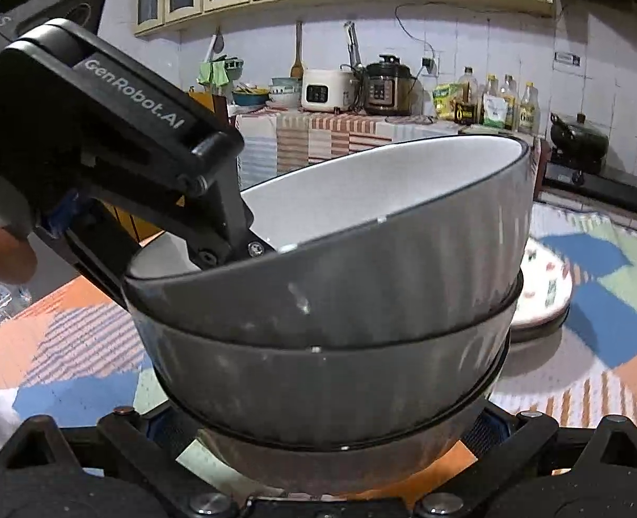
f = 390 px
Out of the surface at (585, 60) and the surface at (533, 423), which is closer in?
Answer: The surface at (533, 423).
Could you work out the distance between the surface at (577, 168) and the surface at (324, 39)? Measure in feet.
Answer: ~4.5 feet.
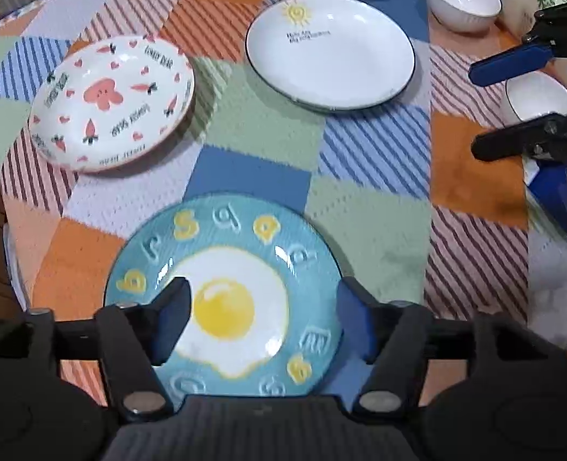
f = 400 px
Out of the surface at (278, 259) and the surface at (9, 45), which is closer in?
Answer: The surface at (278, 259).
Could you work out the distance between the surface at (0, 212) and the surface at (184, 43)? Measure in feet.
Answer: ~1.6 feet.
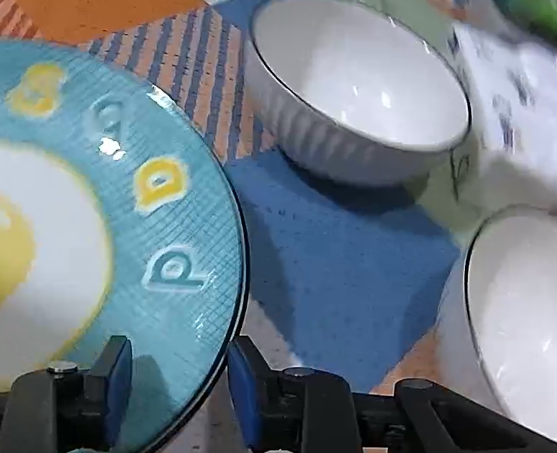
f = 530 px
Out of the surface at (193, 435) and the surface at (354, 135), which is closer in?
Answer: The surface at (193, 435).
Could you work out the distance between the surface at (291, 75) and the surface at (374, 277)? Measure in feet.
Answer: ~0.4 feet.
